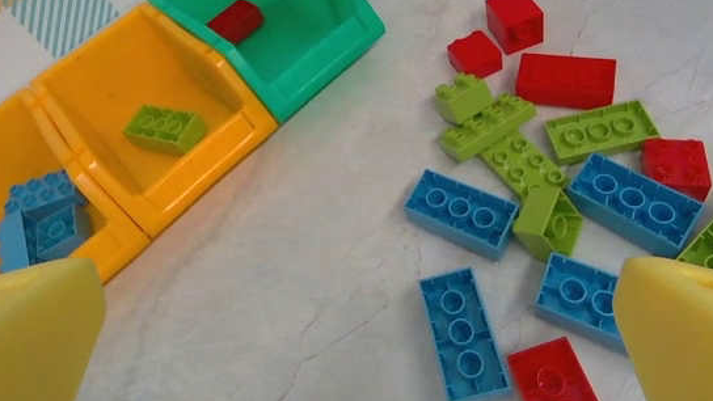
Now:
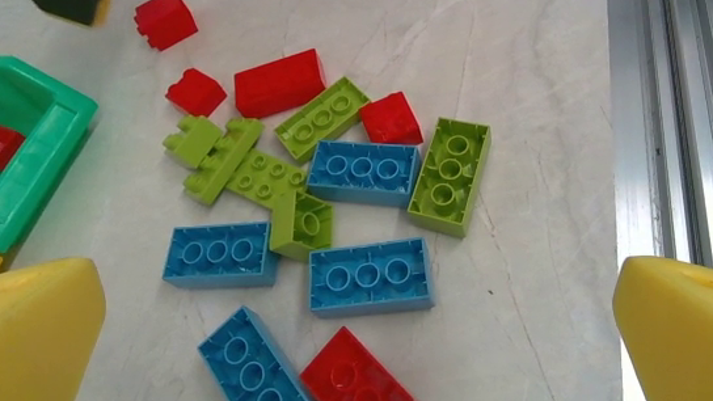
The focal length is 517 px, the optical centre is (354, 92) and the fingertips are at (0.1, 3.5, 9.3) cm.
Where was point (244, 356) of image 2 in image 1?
[459, 310]
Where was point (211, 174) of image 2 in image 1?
[473, 137]
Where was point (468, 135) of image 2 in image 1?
out of view
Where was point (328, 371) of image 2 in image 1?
[536, 368]
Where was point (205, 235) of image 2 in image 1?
[451, 187]
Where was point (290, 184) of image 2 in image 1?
[546, 179]
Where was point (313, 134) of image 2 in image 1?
[584, 142]
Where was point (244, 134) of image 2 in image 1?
[516, 113]
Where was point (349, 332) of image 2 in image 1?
[569, 345]
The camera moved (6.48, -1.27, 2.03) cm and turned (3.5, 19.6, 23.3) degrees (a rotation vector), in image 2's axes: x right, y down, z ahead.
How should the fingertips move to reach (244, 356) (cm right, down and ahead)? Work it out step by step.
Match in image 1: (459, 310)
Lens distortion: small
Corrected for the turn = (459, 310) rotated by (-3.5, -19.6, -23.3) degrees = (369, 315)
Shift in x = 369 - 244 = 125 px
Pixels from centre = 369 - 354 = 15 px
Depth = (focal length × move right - pixels from centre × move ahead) / shift = (517 × 6.48 - 15 × 2.03) / 125 = (3350.16 - 30.45) / 125 = 3319.71 / 125 = 26.6 cm
Right of the camera = (x - centre x) × depth / focal length = (244 - 354) × 26.6 / 517 = -5.7 cm
Down from the camera = (y - centre y) × depth / focal length = (356 - 92) × 26.6 / 517 = 13.6 cm
From the fingertips = (right, down, depth) - fingertips = (-5.7, 13.6, 26.6) - (0.1, 3.5, 9.3) = (-5.8, 10.1, 17.3) cm
Between the fingers? no
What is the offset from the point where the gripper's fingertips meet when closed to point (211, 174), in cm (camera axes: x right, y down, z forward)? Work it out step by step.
Match in image 1: (473, 137)
Lens distortion: small
Corrected for the turn = (473, 137) rotated by (-3.5, -19.6, -23.3) degrees = (313, 152)
Shift in x = 313 - 211 = 102 px
Pixels from centre = 313 - 354 = -41 px
Depth = (focal length × move right - pixels from centre × move ahead) / shift = (517 × 6.48 - (-41) × 2.03) / 102 = (3350.16 - (-83.23)) / 102 = 3433.39 / 102 = 33.7 cm
Right of the camera = (x - centre x) × depth / focal length = (211 - 354) × 33.7 / 517 = -9.3 cm
Down from the camera = (y - centre y) × depth / focal length = (174 - 92) × 33.7 / 517 = 5.3 cm
From the fingertips = (right, down, depth) - fingertips = (-9.3, 5.3, 33.7) - (0.1, 3.5, 9.3) = (-9.4, 1.8, 24.4) cm
Between the fingers? no
